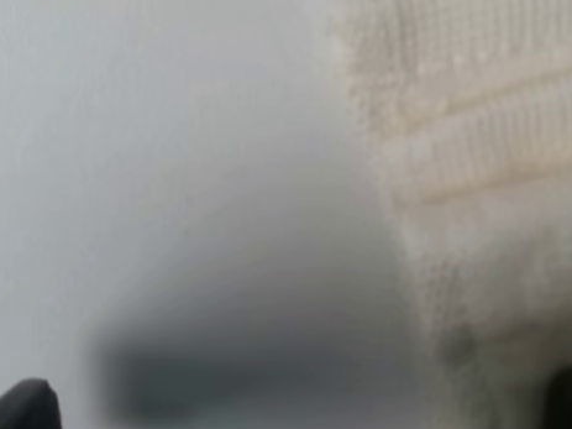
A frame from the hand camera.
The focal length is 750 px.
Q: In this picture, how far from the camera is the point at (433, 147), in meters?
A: 0.111 meters
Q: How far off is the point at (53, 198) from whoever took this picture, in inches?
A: 4.7 inches
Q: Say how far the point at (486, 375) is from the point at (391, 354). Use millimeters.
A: 15 millimeters
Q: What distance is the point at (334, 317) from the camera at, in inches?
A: 4.9 inches
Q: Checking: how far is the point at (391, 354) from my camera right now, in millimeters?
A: 126 millimeters
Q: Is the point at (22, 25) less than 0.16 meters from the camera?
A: yes
